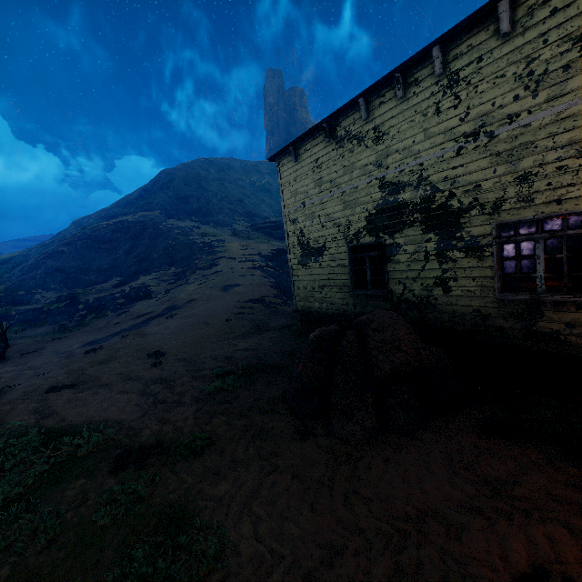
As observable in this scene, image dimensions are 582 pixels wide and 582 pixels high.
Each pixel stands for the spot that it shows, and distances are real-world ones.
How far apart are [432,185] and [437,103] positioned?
167 cm

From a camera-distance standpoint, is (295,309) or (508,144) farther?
(295,309)

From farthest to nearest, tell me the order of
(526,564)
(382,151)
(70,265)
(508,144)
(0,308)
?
(70,265)
(0,308)
(382,151)
(508,144)
(526,564)

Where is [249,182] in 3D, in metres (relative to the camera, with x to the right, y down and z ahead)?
(-8.60, -22.59, 60.50)

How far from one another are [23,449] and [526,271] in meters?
18.5

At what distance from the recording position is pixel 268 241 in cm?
3212

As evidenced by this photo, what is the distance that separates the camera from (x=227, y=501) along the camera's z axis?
3.97 metres

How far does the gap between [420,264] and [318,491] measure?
5477 mm

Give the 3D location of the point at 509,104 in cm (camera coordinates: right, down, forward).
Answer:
(397, -339, 528)

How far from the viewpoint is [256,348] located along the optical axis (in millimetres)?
10891

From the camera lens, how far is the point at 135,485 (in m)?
4.48

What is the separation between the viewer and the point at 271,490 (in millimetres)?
4027

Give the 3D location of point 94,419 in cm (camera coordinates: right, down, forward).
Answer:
(-460, 301, 680)

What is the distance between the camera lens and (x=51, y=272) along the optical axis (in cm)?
3056

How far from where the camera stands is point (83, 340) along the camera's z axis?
1556cm

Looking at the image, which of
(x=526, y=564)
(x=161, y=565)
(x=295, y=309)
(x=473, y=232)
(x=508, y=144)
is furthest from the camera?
(x=295, y=309)

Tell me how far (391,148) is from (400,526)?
756 centimetres

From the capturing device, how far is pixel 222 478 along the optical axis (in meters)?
4.42

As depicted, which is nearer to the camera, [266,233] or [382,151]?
[382,151]

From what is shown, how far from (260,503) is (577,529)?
3520 mm

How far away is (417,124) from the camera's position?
6.70 meters

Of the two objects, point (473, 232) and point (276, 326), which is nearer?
point (473, 232)

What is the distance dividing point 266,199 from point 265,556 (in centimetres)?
5796
